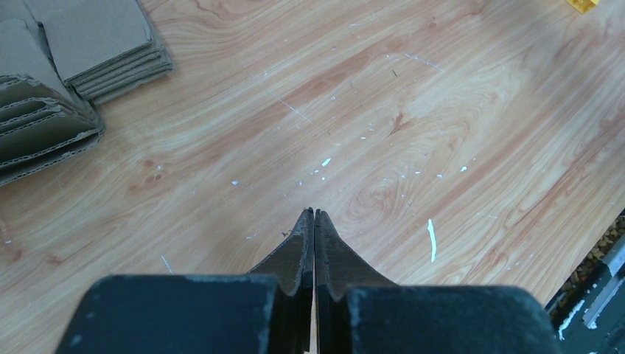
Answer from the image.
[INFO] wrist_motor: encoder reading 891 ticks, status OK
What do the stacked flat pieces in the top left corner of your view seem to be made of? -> Corrugated cardboard
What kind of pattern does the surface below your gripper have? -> It has a light brown wood-grain pattern with swirls and knots.
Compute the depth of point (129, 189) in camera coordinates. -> 8.2 in
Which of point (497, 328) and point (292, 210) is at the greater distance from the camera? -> point (292, 210)
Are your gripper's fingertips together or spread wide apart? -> Together, nearly touching
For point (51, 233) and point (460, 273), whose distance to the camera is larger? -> point (460, 273)
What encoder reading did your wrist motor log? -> 891 ticks
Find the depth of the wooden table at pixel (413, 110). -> 10.9 in
